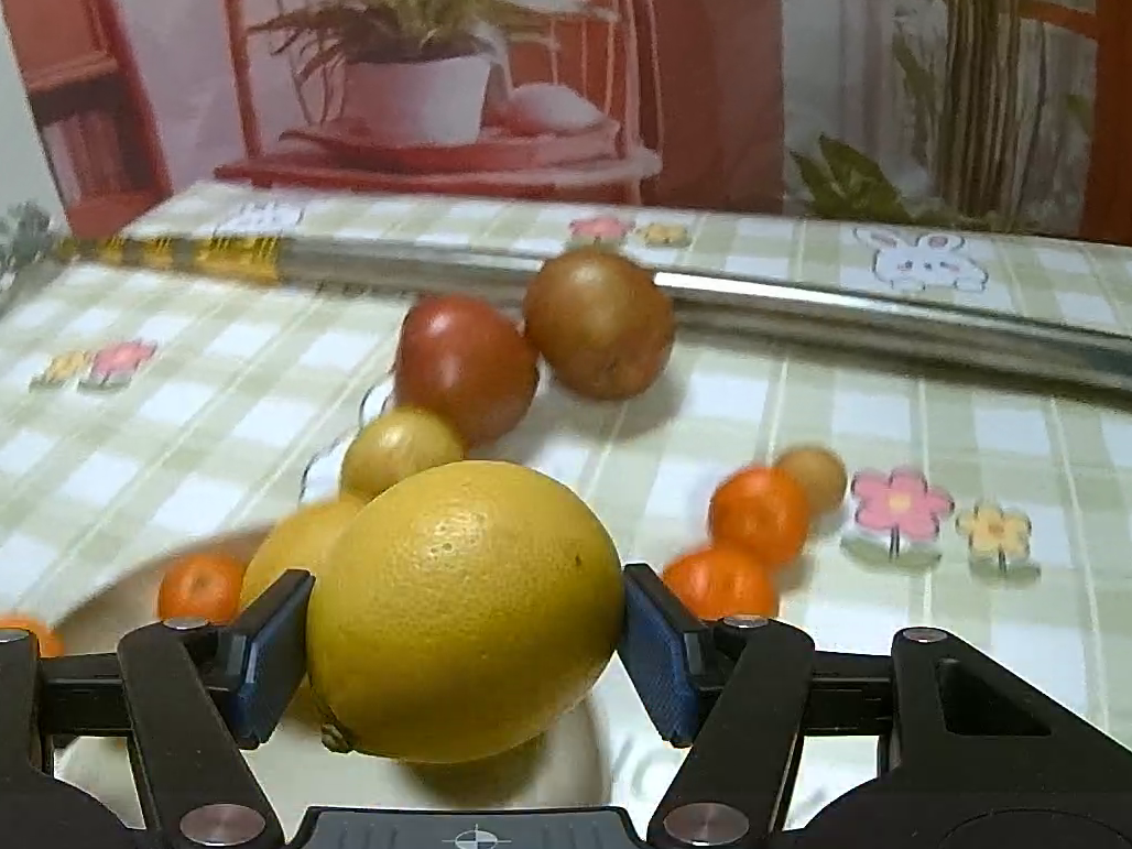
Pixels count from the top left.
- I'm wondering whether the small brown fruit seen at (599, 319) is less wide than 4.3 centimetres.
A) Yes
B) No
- B) No
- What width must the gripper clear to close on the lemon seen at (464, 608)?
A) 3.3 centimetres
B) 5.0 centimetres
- B) 5.0 centimetres
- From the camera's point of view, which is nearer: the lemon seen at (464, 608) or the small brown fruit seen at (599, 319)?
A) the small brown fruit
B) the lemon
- B) the lemon
